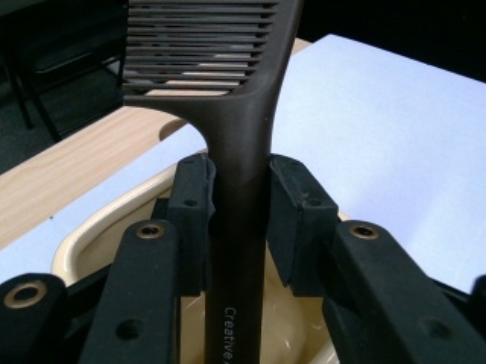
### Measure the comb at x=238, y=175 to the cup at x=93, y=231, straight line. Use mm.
52 mm.

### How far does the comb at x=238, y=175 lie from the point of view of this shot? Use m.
0.099 m.

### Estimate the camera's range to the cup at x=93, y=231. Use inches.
4.1 in.

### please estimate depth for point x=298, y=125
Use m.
0.311 m.

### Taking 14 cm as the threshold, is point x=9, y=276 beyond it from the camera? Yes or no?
Yes.

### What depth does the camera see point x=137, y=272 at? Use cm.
6.0 cm.

